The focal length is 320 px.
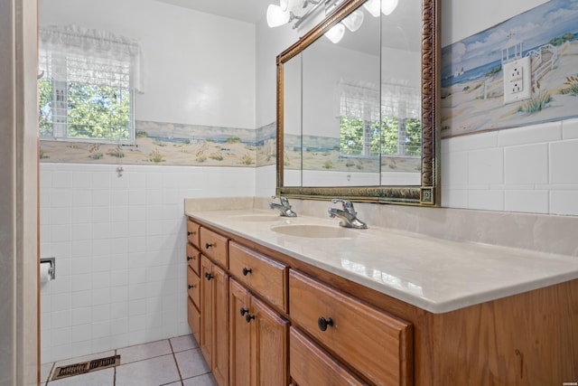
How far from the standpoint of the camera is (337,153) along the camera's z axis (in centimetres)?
165

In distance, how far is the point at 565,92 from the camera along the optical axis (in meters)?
0.78

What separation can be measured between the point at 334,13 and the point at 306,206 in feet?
3.39

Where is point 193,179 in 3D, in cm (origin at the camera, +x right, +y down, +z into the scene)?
(-68, -10, 229)

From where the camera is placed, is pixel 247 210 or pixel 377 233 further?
pixel 247 210

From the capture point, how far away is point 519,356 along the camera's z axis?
608 mm

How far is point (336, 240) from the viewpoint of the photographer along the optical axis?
108 cm

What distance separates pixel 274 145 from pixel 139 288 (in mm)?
1334

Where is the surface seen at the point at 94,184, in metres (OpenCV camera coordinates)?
(-1.23, -0.05, 2.03)

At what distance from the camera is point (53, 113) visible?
1.92 m

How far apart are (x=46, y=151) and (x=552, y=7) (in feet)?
7.83

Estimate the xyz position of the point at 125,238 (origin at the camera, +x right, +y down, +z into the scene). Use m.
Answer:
(-1.08, 0.30, 2.12)

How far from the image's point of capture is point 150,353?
2049 millimetres

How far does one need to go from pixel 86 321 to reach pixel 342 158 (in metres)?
1.89

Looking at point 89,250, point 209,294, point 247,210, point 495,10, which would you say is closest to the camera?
point 495,10

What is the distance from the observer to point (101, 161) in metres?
2.04

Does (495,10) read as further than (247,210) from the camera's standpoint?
No

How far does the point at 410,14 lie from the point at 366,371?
3.91 ft

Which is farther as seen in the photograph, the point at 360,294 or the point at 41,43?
the point at 41,43

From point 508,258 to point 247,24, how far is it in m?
2.38

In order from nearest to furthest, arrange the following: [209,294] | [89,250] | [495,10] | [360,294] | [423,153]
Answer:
[360,294], [495,10], [423,153], [209,294], [89,250]

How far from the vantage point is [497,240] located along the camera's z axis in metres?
0.91

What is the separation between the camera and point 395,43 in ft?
4.17
